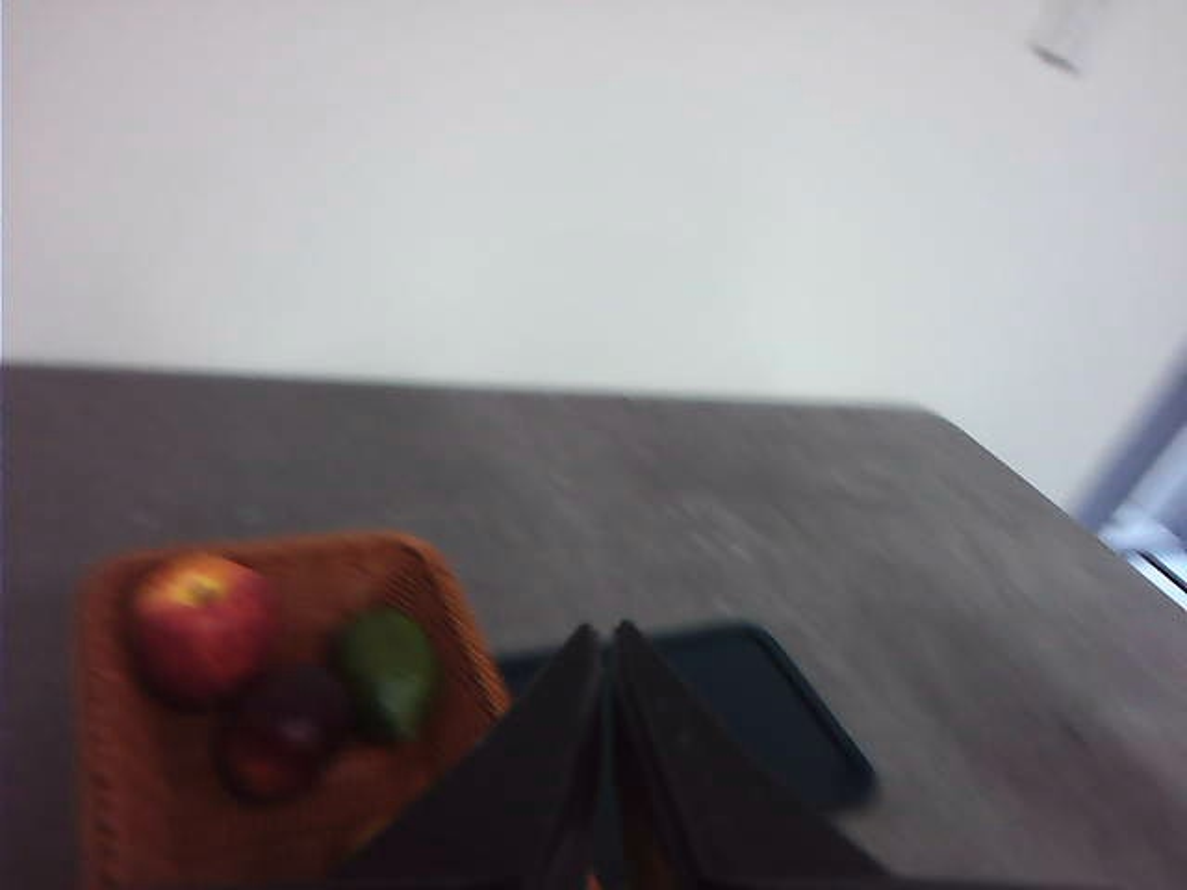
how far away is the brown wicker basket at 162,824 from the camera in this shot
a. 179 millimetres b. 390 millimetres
b. 390 millimetres
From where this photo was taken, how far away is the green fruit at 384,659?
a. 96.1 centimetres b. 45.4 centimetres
b. 45.4 centimetres
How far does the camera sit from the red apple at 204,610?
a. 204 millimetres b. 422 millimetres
b. 422 millimetres
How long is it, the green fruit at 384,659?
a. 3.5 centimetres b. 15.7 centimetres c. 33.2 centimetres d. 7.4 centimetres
d. 7.4 centimetres
